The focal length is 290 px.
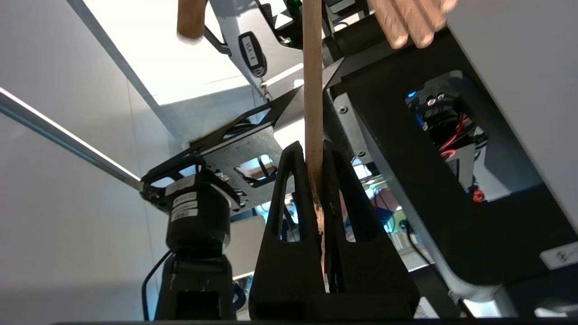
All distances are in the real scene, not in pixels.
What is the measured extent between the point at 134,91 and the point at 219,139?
702 millimetres

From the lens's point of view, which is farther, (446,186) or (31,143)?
(31,143)

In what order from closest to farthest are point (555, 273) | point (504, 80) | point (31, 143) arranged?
point (504, 80) → point (555, 273) → point (31, 143)

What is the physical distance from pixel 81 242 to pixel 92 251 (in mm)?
26

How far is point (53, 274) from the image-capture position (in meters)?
0.37

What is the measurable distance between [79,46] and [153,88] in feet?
1.38

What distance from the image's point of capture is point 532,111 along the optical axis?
0.361 ft

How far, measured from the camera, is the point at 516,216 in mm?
196

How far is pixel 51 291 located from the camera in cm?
35.3

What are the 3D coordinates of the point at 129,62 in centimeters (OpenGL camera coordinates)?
(-49.6, 32.4, -92.1)

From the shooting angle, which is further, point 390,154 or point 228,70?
point 228,70

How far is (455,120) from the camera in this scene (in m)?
0.41

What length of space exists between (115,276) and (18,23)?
43.1cm

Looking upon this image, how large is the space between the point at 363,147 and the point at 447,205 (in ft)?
0.65

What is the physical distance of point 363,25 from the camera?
0.40 m

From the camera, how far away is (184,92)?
1.13 m

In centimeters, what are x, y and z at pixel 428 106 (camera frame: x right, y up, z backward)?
(19.2, 8.0, -39.2)

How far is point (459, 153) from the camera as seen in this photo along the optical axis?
0.41 metres

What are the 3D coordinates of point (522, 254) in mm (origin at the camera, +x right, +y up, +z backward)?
(151, -57, -184)

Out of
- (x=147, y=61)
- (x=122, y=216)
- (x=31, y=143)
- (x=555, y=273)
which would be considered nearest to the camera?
(x=555, y=273)

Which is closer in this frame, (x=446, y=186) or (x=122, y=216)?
(x=446, y=186)

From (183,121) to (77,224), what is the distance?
0.91 metres

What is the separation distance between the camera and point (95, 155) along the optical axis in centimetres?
55.3
